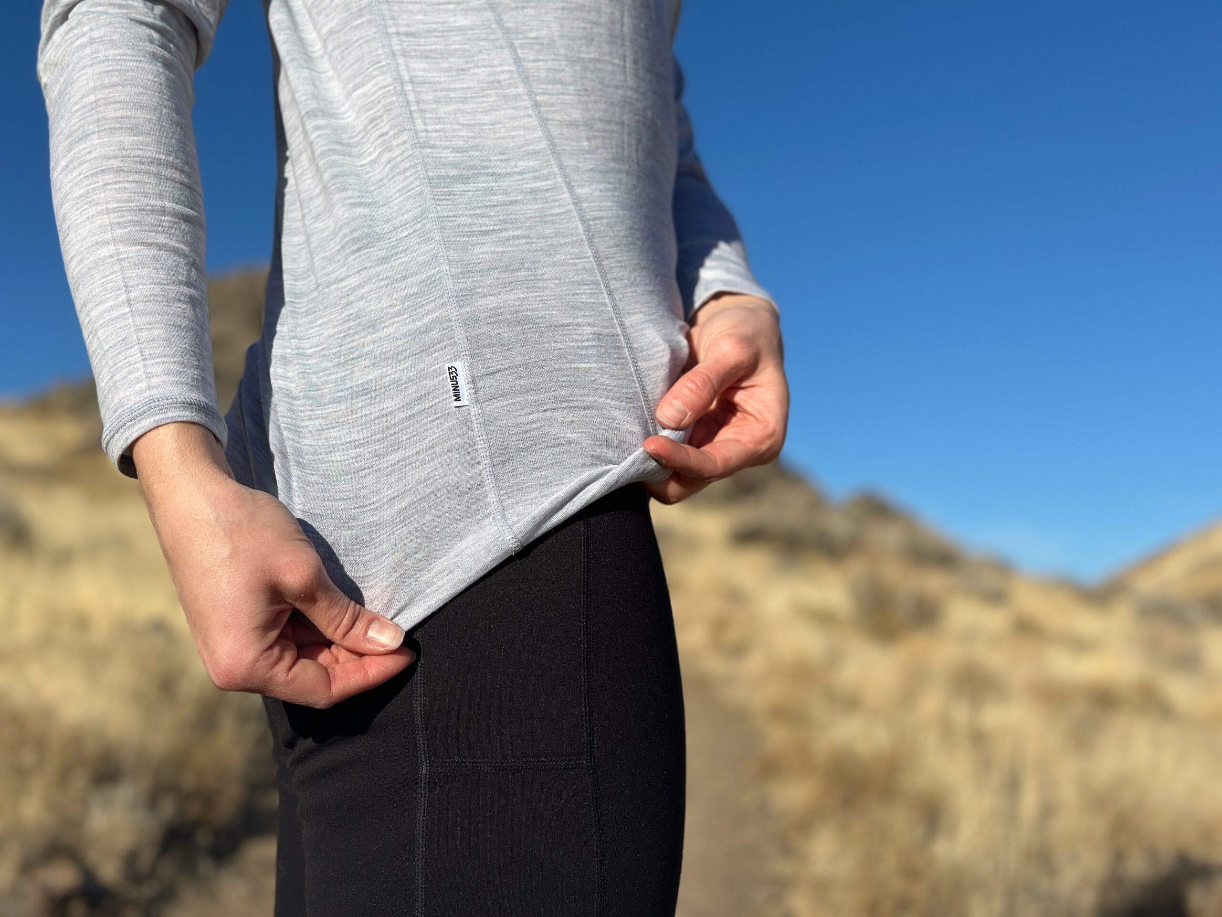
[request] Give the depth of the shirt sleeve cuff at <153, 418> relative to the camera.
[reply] 80.5 centimeters
